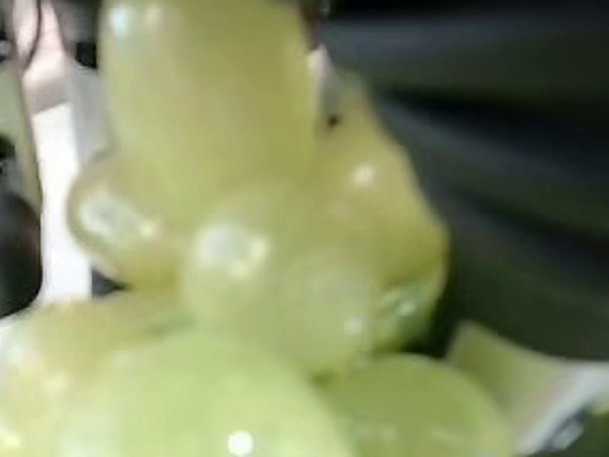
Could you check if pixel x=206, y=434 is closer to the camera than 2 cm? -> No
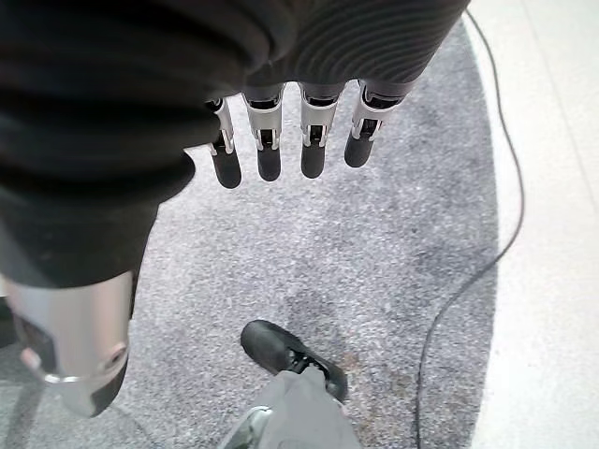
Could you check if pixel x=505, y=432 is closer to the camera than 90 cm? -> Yes
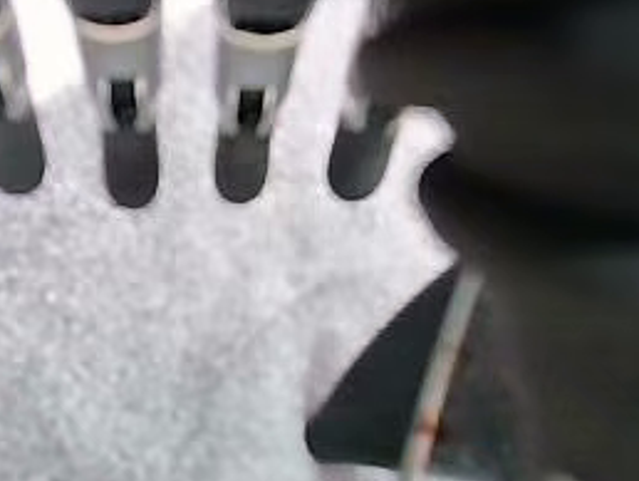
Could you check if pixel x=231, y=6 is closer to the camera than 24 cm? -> Yes
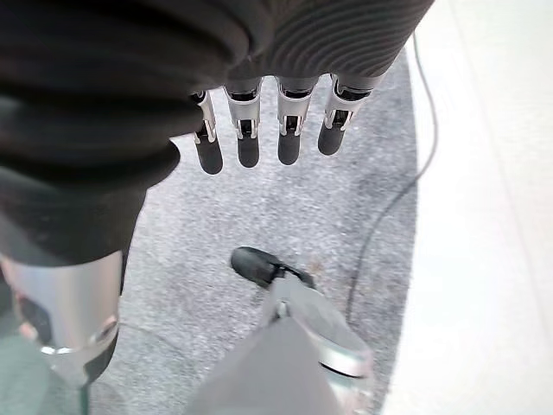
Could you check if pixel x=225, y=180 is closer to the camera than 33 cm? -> No
